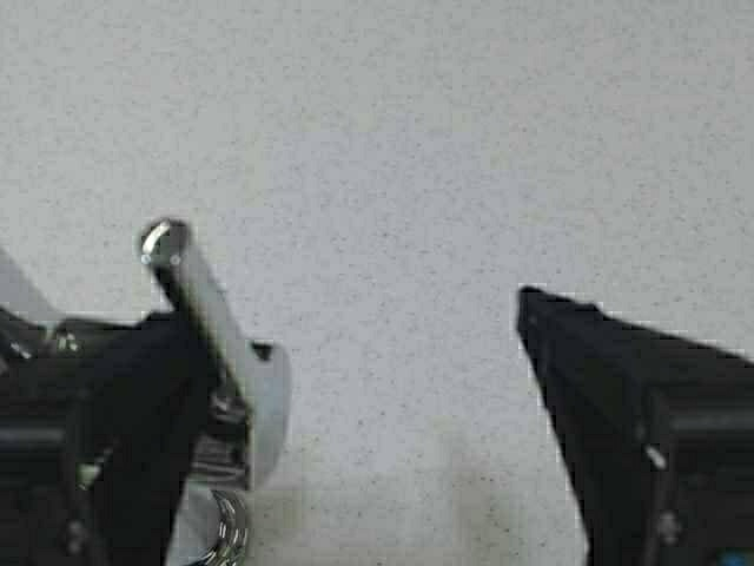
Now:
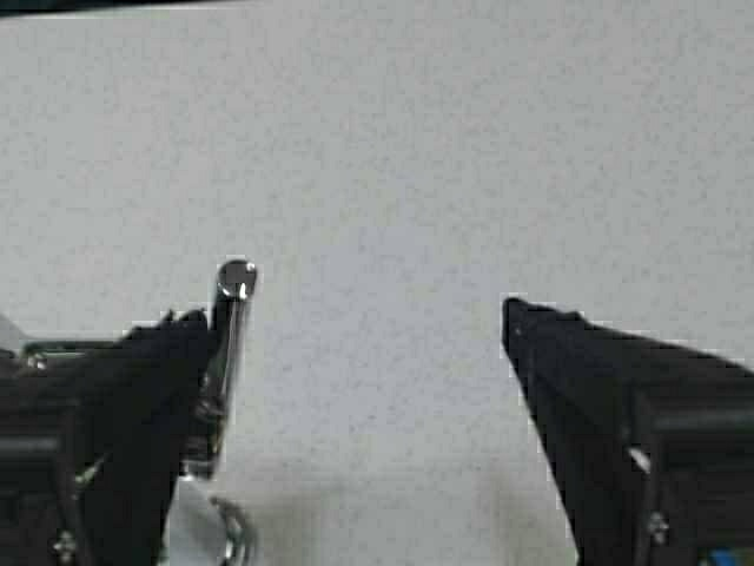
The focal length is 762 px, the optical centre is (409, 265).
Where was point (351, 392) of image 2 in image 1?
[362, 383]
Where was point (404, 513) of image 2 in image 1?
[409, 517]
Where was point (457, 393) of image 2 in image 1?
[473, 397]
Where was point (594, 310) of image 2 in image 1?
hidden
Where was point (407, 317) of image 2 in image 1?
[425, 312]
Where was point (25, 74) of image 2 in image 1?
out of view
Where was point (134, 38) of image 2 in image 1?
out of view
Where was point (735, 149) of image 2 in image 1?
out of view
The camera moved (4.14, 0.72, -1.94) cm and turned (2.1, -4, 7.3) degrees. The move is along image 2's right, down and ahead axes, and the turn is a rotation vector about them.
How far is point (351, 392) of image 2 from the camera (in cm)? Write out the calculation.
In image 1: (362, 383)
Lens distortion: small
Corrected for the turn = (362, 383) rotated by (-2.1, 4, -7.3) degrees = (432, 413)
Shift in x = 432 − 351 = 81 px
Pixels from centre = 432 − 409 = 23 px
Depth = (focal length × move right − pixels from centre × move ahead) / shift = (762 × 4.14 − 23 × (-1.94)) / 81 = (3154.68 − (-44.62)) / 81 = 3199.3 / 81 = 39.5 cm
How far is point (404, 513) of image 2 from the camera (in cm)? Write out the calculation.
In image 1: (409, 517)
Lens distortion: small
Corrected for the turn = (409, 517) rotated by (-2.1, 4, -7.3) degrees = (497, 544)
Shift in x = 497 − 404 = 93 px
Pixels from centre = 497 − 409 = 88 px
Depth = (focal length × move right − pixels from centre × move ahead) / shift = (762 × 4.14 − 88 × (-1.94)) / 93 = (3154.68 − (-170.72)) / 93 = 3325.4 / 93 = 35.8 cm
